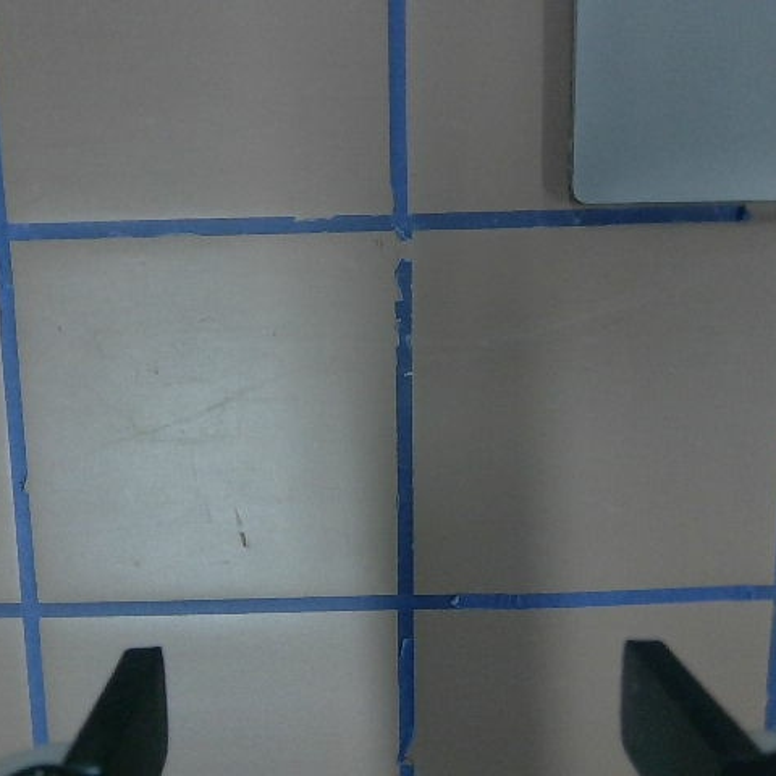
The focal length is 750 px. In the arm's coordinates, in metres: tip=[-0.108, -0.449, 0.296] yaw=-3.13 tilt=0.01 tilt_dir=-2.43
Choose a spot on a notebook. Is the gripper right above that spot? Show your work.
Notebook: pixel (708, 97)
Going straight down, the gripper lands at: (351, 430)
Error right in the picture ~ 0.208 m
Error up in the picture ~ 0.191 m
Picture right, in the arm's axes = (cos(yaw), sin(yaw)) = (cos(-3.13), sin(-3.13)) = (-1.000, -0.012)
Picture up, in the arm's axes = (-sin(yaw), cos(yaw)) = (0.012, -1.000)
Move = error right * picture right + error up * picture up = 0.208 * (-1.000, -0.012) + 0.191 * (0.012, -1.000) = (-0.206, -0.193) m
New position = tip + move = (-0.108, -0.449) + (-0.206, -0.193) = (-0.314, -0.642) m
Distance to move = sqrt((-0.206)**2 + (-0.193)**2) = 0.282 m
Lined up (within 0.02 m)? 0.282 >= 0.02, so no
